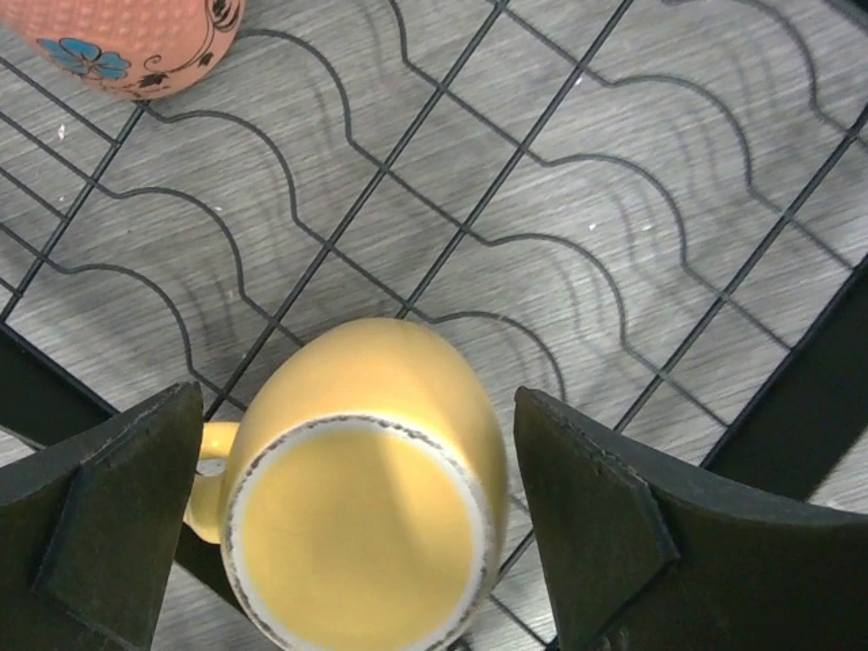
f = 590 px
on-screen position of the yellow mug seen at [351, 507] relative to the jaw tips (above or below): below
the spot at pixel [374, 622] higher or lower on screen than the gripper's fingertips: lower
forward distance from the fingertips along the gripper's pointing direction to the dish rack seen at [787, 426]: 1.6 cm
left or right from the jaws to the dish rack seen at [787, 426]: right
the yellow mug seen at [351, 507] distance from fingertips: 3.2 cm
